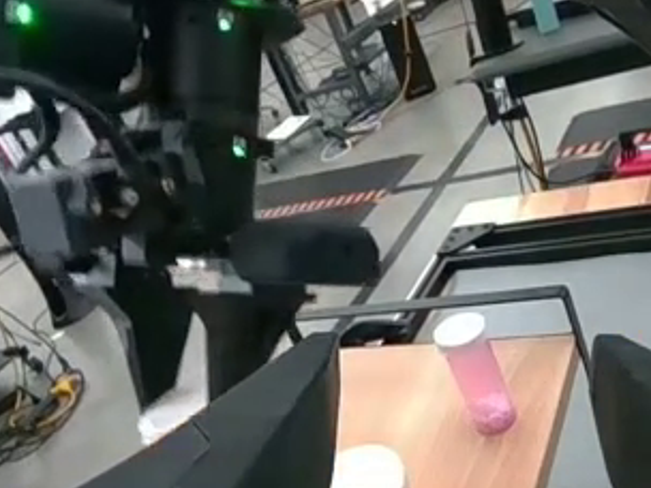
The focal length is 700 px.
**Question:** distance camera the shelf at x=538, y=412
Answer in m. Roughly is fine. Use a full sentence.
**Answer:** From where the picture was taken, the shelf at x=538, y=412 is about 0.35 meters away.

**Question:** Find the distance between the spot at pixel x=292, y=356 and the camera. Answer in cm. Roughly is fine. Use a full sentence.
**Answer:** The spot at pixel x=292, y=356 sits 10 centimeters from the camera.

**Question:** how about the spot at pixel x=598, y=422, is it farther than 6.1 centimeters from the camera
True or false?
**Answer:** true

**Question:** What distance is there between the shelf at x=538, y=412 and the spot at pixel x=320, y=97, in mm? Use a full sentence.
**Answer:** The straight-line distance between the shelf at x=538, y=412 and the spot at pixel x=320, y=97 is 4557 millimeters.

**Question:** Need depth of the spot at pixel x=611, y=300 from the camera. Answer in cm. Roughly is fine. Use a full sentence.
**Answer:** Relative to the camera, the spot at pixel x=611, y=300 sits at a depth of 63 centimeters.

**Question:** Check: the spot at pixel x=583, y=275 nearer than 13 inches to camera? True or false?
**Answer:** false

